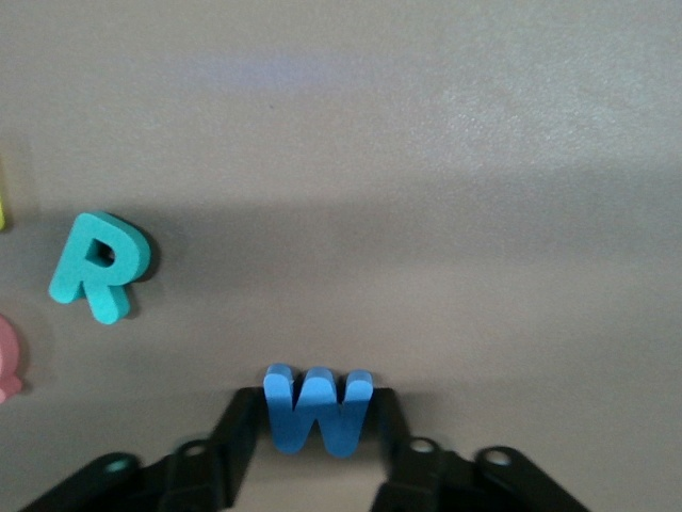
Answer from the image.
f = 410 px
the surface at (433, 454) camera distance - 0.11 m
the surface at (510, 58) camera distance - 0.13 m
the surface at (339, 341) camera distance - 0.15 m
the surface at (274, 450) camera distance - 0.16 m
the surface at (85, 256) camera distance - 0.14 m
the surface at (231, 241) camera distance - 0.14 m
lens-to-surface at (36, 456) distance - 0.16 m
